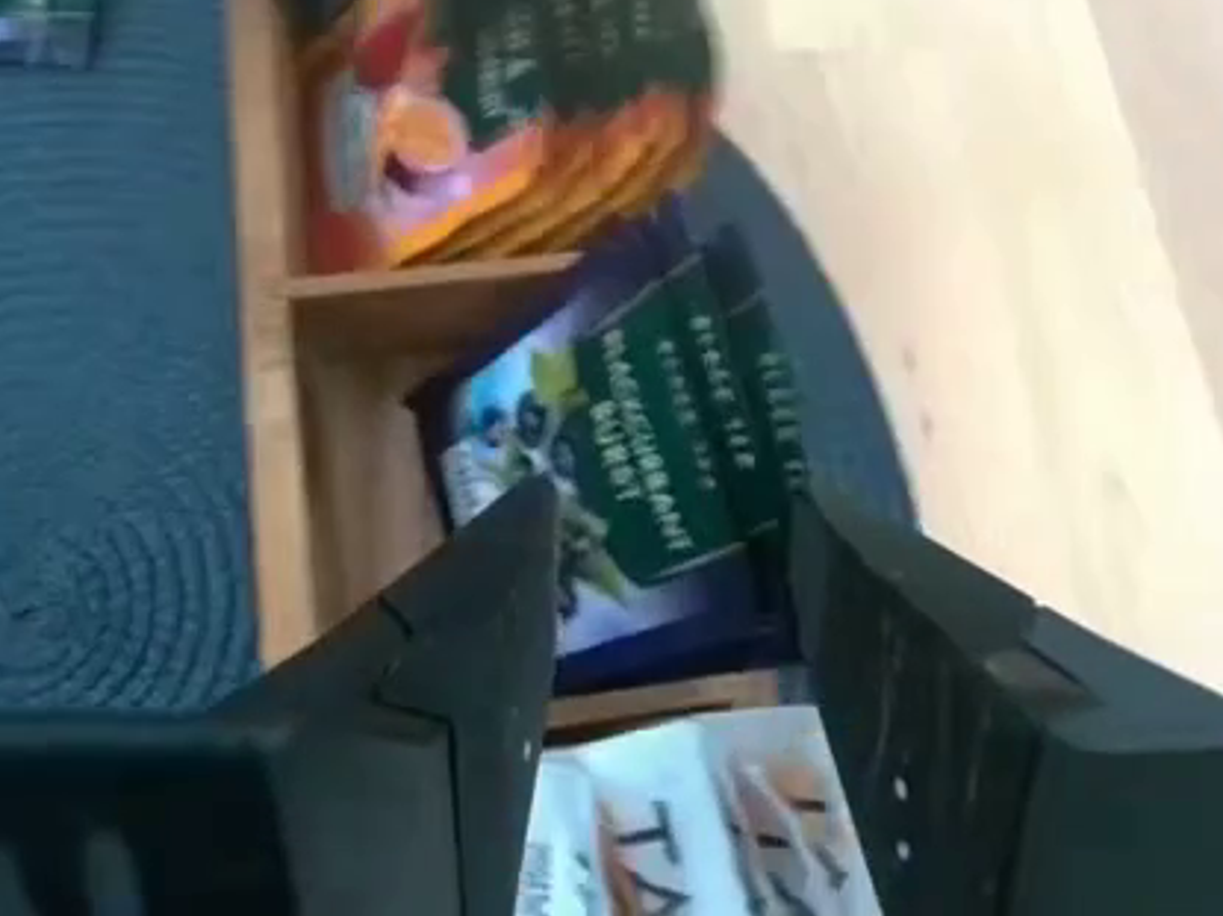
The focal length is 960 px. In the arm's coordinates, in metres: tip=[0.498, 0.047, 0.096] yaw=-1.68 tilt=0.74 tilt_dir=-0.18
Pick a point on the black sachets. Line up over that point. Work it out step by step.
Black sachets: at (620, 452)
Spot straight below the gripper: (642, 604)
Error right in the image ≈ -0.004 m
Error up in the image ≈ 0.024 m
Image right, in the arm's axes = (cos(yaw), sin(yaw)) = (cos(-1.68), sin(-1.68)) = (-0.109, -0.994)
Image up, in the arm's axes = (-sin(yaw), cos(yaw)) = (0.994, -0.109)
Move = error right × image right + error up × image up = -0.004 × (-0.109, -0.994) + 0.024 × (0.994, -0.109) = (0.024, 0.001) m
New position = tip + move = (0.498, 0.047) + (0.024, 0.001) = (0.522, 0.048) m
Length of the move = √(0.024² + 0.001²) = 0.024 m
Lined up before the move (within 0.02 m)? 0.024 ≥ 0.02, so no
